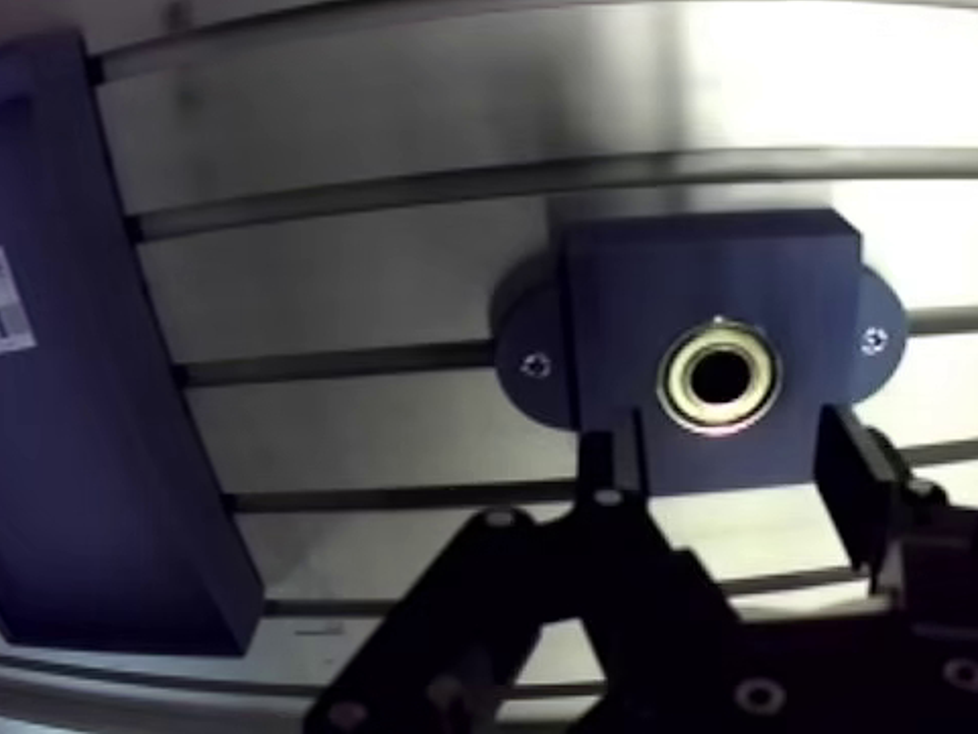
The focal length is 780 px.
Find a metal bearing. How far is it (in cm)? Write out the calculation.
Position in the image: (720, 367)
Edges: (663, 406), (774, 350)
Size in the image = sqrt((774 - 663)^2 + (406 - 350)^2) = 124 px
Real size ≈ 3.3 cm
Distance = focal length * real size / size in the image = 780 * 3.3 / 124 = 20.8 cm
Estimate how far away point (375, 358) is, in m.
0.229
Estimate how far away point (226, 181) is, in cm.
19.7
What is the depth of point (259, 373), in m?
0.230
